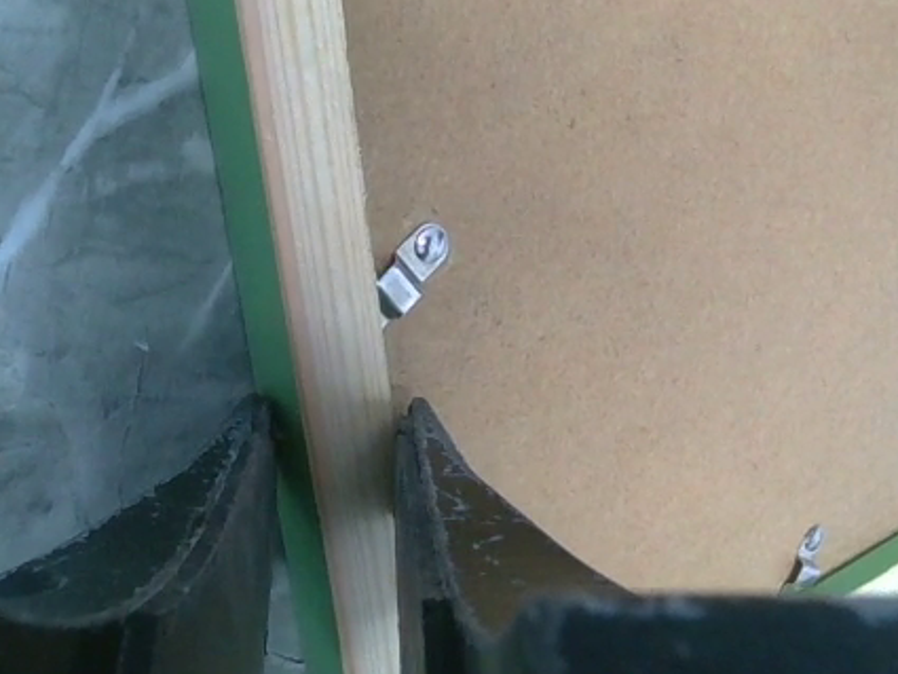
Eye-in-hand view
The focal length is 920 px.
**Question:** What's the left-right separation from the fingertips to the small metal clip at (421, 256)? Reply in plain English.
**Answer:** The lateral offset of the small metal clip at (421, 256) from the gripper fingertips is 0.5 inches to the right.

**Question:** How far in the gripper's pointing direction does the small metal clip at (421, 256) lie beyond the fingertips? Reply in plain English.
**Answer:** Along the tool axis, the small metal clip at (421, 256) sits beyond the tool tip by 0.8 inches.

